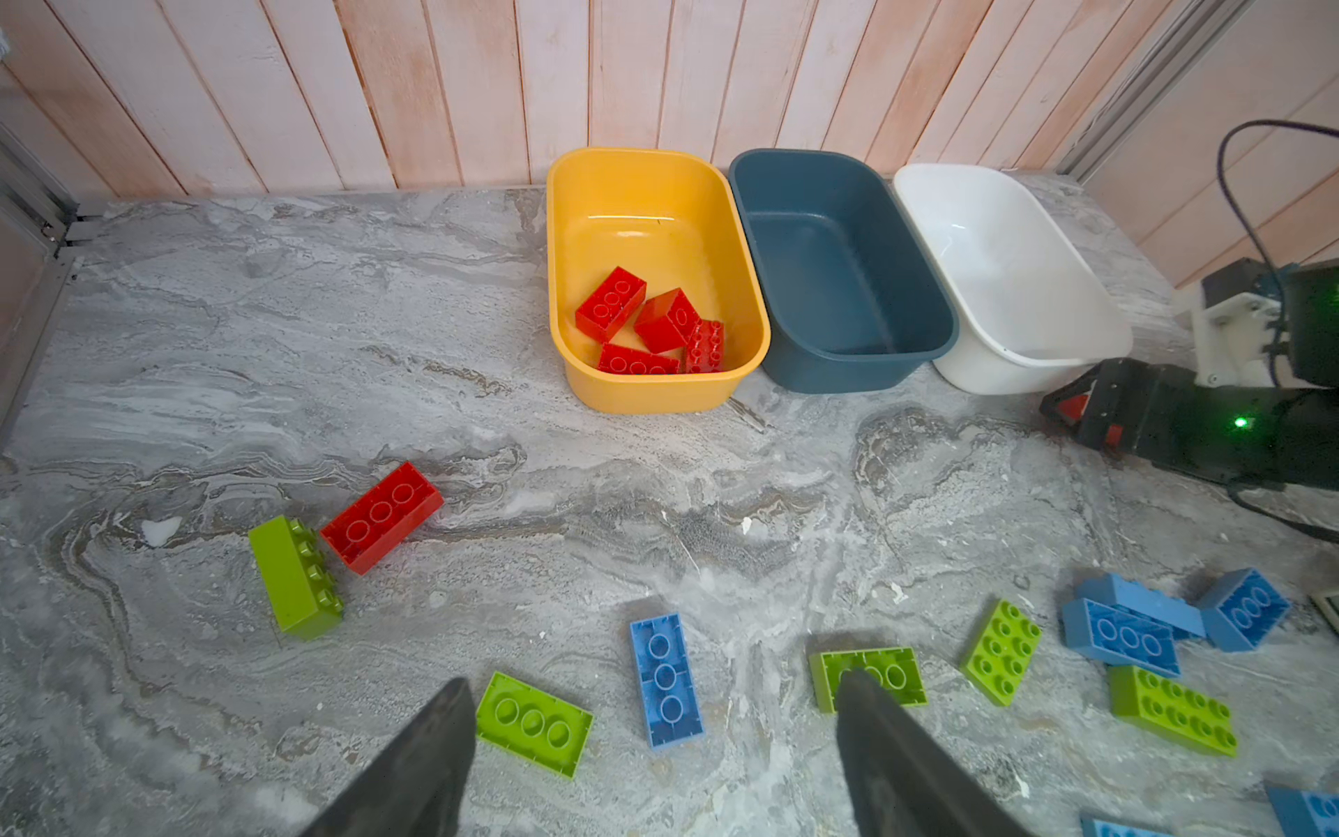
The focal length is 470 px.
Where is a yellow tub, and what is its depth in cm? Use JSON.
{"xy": [644, 213], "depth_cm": 47.5}
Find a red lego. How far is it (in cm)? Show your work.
Position in the image: (392, 510)
Opposite edges: (364, 495), (402, 540)
Size in pixels = sqrt((402 - 364)^2 + (540 - 495)^2) = 59 px
True size: about 3.8 cm
Depth = focal length * true size / size in pixels = 470 * 3.8 / 59 = 30.3 cm
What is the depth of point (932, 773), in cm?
6.7
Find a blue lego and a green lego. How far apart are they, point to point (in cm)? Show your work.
Blue lego: at (657, 635), depth: about 28.6 cm
Green lego: at (300, 585), depth: about 26.4 cm
Offset across the image: about 20.4 cm
Depth offset = 28.6 - 26.4 = 2.2 cm
Straight-line distance = sqrt(offset across the image^2 + depth offset^2) = sqrt(20.4^2 + 2.2^2) = 20.5 cm
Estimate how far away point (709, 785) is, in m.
0.27
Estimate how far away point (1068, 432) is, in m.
0.43
